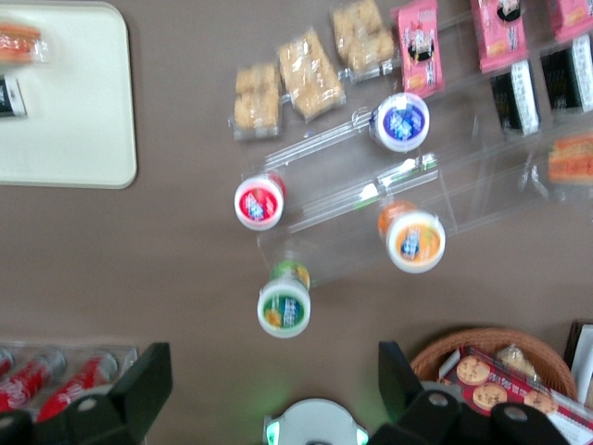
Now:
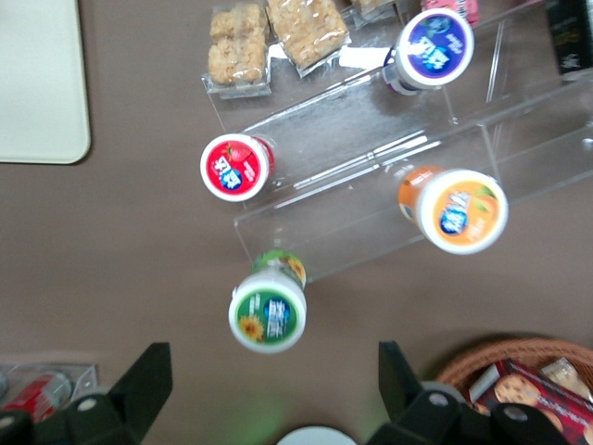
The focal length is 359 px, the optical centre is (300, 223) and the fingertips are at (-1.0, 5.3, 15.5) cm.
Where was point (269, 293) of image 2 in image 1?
[285, 293]
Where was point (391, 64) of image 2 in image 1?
[373, 126]
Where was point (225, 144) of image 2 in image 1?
[253, 187]
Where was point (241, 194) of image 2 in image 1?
[264, 224]
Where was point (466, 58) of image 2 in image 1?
[426, 127]
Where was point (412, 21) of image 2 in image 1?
[386, 103]
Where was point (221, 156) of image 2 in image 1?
[251, 195]
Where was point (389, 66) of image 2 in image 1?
[372, 126]
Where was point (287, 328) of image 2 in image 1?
[297, 318]
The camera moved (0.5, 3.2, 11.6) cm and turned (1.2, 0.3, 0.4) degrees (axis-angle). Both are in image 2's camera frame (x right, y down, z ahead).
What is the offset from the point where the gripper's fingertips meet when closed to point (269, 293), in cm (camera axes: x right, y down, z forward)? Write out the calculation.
Same point in image 1: (285, 293)
Lens distortion: small, but there's too little parallax to triangulate reliably
Depth by eye: about 24.5 cm
Right of the camera = (x - centre x) * depth / focal length = (269 - 300) * 24.5 / 359 = -2.1 cm
Down from the camera = (y - centre y) * depth / focal length = (293 - 223) * 24.5 / 359 = 4.8 cm
From the fingertips = (right, down, depth) - fingertips = (-2.1, 4.8, 24.5) - (-1.0, 5.3, 15.5) = (-1.1, -0.5, 9.0) cm
Is that point where the fingertips would close? no
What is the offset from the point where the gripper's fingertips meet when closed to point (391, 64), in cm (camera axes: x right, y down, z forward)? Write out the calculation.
Same point in image 1: (373, 126)
Lens distortion: small
Without the rotation = (373, 126) rotated by (-1.2, -0.3, -0.4) degrees = (370, 134)
Shift in y = 134 - 64 = 70 px
Pixels from centre = 134 - 223 = -89 px
Depth = (focal length * move down - pixels from centre * move ahead) / shift = (359 * 3.2 - (-89) * 11.6) / 70 = (1148.8 - (-1032.4)) / 70 = 2181.2 / 70 = 31.2 cm
Right of the camera: about 8.0 cm
Down from the camera: about -13.9 cm
From the fingertips = (right, down, depth) - fingertips = (8.0, -13.9, 31.2) - (-1.0, 5.3, 15.5) = (9.0, -19.2, 15.7) cm
Is that point where the fingertips would close? no
